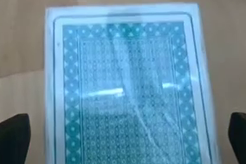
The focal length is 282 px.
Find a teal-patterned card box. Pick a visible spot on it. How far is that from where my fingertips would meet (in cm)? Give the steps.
Where the fingertips would meet: at (129, 123), depth ≈ 10.9 cm
Teal-patterned card box: at (126, 109), depth ≈ 12.5 cm
Ahead = object depth - fingertip depth = 12.5 - 10.9 = 1.6 cm
Right of the fingertips ≈ 0.1 cm
Down from the fingertips ≈ -0.4 cm
Straight-line distance = √(ahead² + right² + down²) = √(1.6² + 0.1² + (-0.4)²) = 1.7 cm
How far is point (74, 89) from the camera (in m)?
0.13
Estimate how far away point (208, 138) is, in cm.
12.4
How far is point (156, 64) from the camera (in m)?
0.13
